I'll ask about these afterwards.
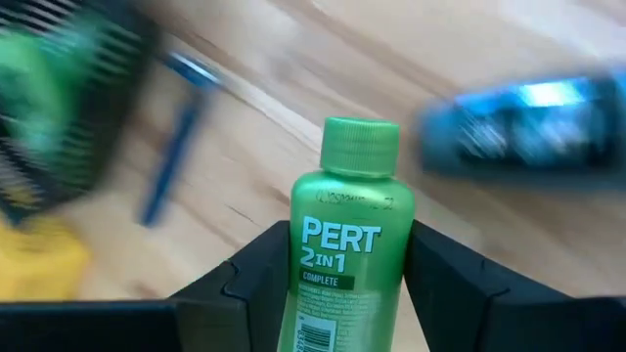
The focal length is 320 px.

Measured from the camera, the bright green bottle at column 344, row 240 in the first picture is 84 millimeters away.
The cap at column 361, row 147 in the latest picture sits 84 millimeters from the camera.
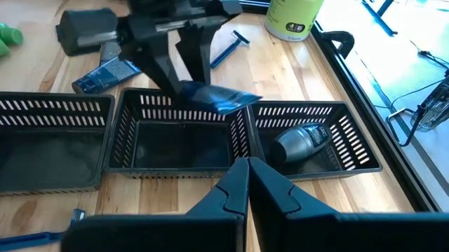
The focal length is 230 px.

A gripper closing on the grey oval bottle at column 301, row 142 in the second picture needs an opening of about 44 millimeters.
